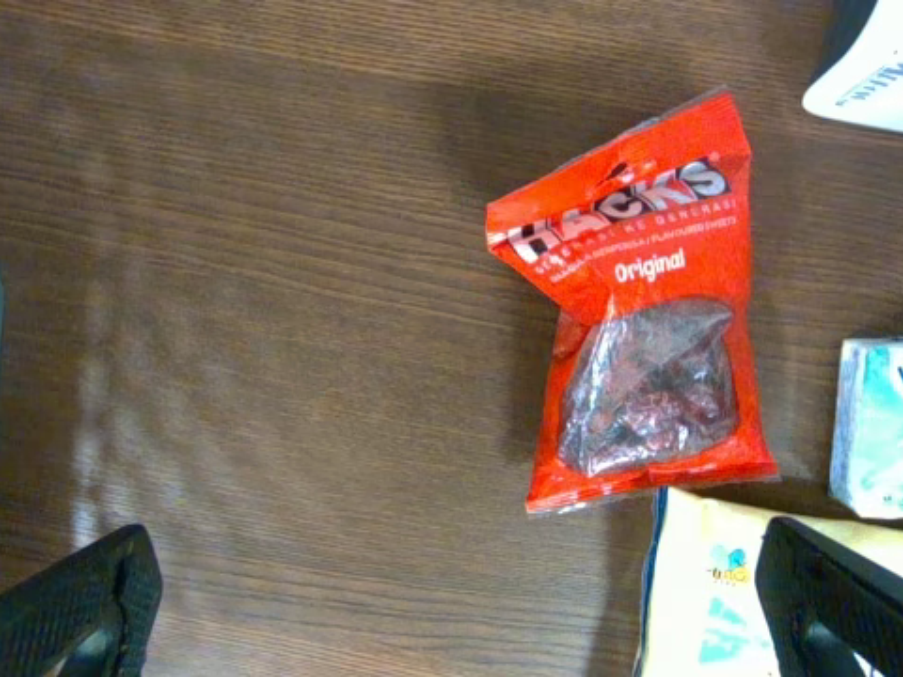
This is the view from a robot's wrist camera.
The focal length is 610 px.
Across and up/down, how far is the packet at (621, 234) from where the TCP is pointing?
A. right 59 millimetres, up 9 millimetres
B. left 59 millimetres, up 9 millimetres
A. right 59 millimetres, up 9 millimetres
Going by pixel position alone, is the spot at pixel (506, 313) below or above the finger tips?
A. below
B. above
B. above
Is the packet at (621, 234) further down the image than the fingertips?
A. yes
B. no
B. no
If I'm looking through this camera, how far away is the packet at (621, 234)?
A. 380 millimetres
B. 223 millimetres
B. 223 millimetres
